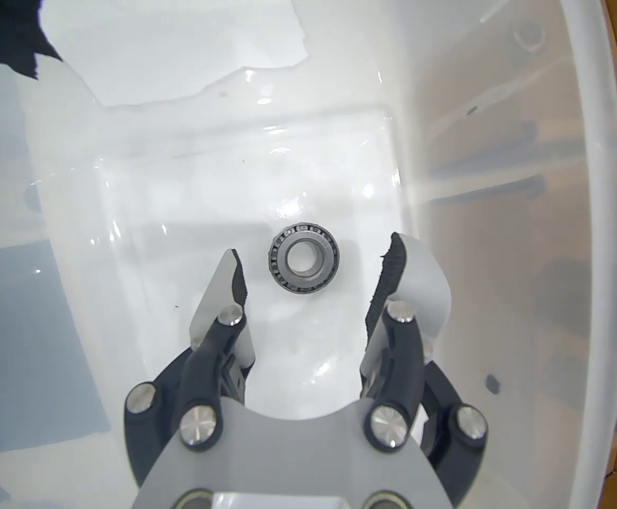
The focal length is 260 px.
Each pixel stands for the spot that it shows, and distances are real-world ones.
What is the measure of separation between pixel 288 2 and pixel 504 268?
7.00 inches

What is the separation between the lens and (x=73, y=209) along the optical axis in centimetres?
12.9

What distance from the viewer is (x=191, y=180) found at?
13.7 centimetres

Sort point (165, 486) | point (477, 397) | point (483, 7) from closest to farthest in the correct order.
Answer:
point (165, 486) → point (483, 7) → point (477, 397)

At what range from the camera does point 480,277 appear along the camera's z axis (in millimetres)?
115

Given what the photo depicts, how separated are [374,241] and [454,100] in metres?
0.081

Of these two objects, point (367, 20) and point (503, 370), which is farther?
point (367, 20)

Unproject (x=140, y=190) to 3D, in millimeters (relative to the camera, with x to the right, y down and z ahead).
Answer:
(-91, -35, 134)

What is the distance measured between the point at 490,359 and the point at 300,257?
0.109 m

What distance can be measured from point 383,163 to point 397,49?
0.202 feet

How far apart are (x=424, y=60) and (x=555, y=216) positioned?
94mm

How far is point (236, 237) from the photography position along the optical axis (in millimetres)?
144

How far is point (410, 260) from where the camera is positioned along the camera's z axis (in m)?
0.096

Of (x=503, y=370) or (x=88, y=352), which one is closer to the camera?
(x=503, y=370)

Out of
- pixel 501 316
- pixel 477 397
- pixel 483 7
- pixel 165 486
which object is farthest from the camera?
pixel 477 397

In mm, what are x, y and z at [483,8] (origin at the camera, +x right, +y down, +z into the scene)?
(62, -87, 80)

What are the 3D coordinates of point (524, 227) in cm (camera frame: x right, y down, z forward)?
(8.0, -1.0, 9.0)

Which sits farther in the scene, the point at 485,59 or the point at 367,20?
the point at 367,20

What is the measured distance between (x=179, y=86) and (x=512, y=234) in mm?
174

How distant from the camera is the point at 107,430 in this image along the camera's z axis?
0.145 m

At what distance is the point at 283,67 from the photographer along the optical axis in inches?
5.40

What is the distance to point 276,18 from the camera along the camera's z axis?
134 millimetres

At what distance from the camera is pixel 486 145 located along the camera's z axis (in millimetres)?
97
